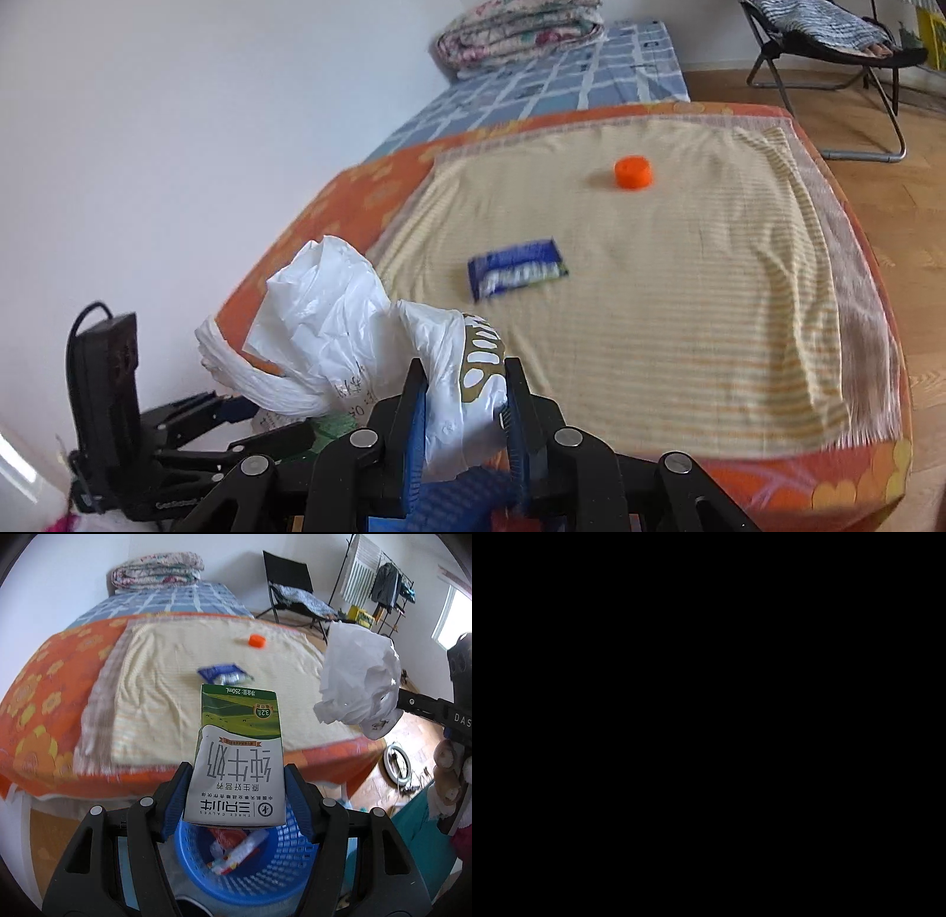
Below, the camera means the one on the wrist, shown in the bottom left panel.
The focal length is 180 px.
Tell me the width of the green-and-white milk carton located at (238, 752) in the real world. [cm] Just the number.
5.6

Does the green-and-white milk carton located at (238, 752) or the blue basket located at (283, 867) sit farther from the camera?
blue basket

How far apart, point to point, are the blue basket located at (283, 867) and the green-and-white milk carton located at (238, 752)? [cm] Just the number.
33.4

